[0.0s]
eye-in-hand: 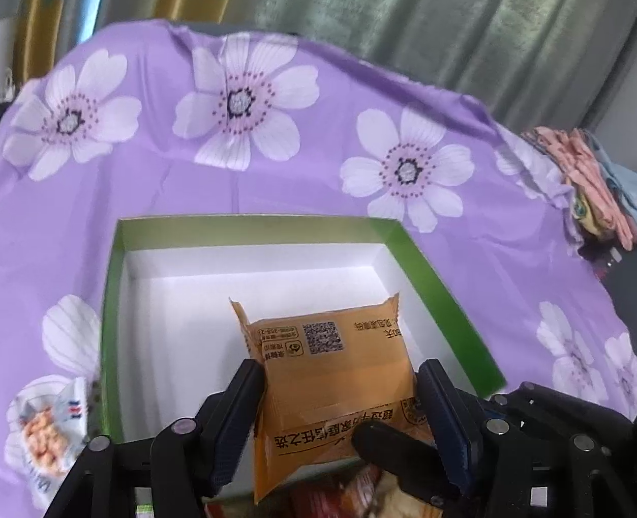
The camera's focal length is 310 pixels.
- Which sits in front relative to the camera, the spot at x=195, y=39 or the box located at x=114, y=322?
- the box located at x=114, y=322
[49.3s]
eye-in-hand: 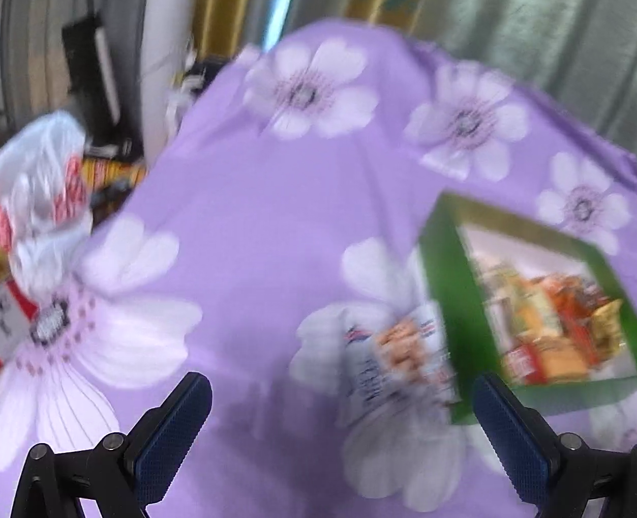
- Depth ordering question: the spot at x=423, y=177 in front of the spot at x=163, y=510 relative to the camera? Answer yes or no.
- no
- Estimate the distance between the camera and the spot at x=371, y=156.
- 0.441 m
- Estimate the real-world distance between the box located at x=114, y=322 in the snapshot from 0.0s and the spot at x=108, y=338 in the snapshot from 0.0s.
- 0.024 m
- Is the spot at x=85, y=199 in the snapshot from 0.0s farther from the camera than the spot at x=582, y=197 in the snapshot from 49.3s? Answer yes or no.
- no
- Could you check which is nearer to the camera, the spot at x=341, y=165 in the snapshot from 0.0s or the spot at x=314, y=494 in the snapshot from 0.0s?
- the spot at x=314, y=494 in the snapshot from 0.0s
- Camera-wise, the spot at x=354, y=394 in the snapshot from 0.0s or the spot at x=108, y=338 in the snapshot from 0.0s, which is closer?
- the spot at x=354, y=394 in the snapshot from 0.0s
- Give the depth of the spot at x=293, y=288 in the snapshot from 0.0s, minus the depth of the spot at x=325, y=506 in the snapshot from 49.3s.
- 0.171 m
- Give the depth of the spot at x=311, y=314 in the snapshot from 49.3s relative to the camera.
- 0.233 m
